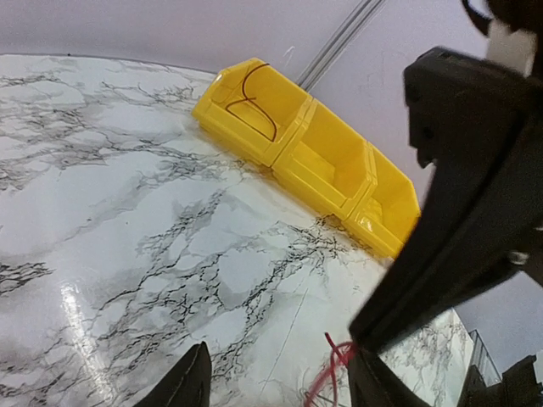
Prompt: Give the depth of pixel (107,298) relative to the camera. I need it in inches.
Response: 6.9 inches

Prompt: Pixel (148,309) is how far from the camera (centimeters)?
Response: 19.1 centimeters

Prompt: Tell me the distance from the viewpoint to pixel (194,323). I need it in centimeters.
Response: 20.5 centimeters

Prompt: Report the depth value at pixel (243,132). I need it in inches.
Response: 13.3 inches

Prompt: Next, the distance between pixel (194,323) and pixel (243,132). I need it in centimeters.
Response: 22.6 centimeters

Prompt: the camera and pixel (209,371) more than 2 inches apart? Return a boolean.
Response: true

